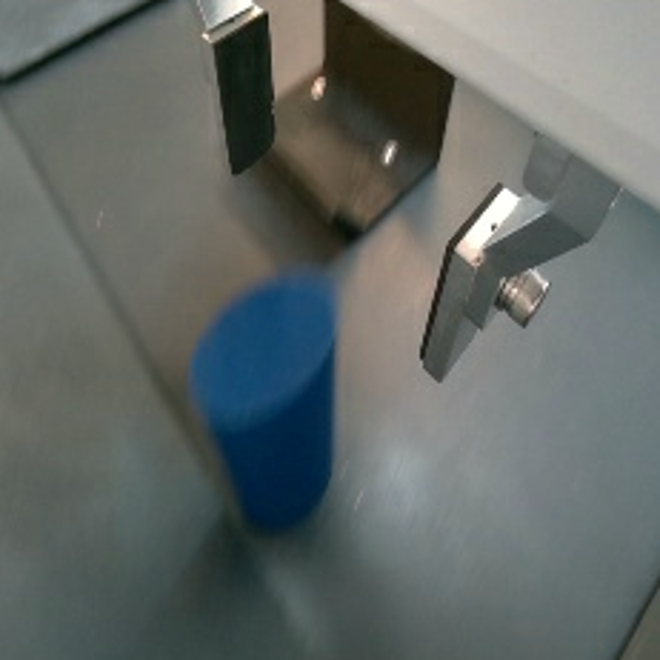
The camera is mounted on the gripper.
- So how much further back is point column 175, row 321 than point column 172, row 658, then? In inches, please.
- ~4.5 in
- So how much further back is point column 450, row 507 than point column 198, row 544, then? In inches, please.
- ~1.4 in
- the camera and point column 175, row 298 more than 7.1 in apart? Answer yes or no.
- yes
